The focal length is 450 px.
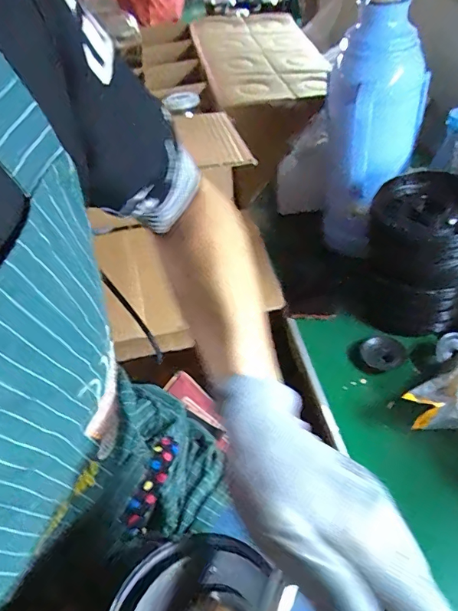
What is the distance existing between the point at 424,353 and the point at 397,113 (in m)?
0.323

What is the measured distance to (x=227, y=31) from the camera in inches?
37.55

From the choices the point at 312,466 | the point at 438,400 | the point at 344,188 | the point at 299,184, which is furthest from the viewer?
the point at 299,184

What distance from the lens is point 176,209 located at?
1.163ft

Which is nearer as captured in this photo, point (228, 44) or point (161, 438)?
point (161, 438)

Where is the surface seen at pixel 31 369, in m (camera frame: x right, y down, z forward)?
(-0.122, 0.040, 0.284)

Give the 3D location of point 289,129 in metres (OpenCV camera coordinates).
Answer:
(0.102, -0.295, 0.779)

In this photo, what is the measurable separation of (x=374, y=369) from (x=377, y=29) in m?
0.435

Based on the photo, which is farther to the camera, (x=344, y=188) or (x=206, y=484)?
(x=344, y=188)

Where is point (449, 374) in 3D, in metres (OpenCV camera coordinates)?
(0.269, 0.085, 0.536)

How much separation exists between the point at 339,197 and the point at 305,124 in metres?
0.129

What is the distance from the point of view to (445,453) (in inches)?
20.72

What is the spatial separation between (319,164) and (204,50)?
1.053 feet

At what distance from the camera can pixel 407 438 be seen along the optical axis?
54.4cm

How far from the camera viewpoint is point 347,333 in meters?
0.651

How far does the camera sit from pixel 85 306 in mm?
303

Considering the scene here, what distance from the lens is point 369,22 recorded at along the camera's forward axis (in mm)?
593

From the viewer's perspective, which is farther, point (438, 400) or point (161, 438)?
point (438, 400)

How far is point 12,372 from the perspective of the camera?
0.900 ft

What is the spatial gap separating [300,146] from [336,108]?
126 millimetres

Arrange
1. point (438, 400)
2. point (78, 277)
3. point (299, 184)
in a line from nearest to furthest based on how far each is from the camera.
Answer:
point (78, 277) < point (438, 400) < point (299, 184)

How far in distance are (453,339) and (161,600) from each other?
19.62 inches

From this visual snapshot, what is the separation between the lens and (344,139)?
664 mm
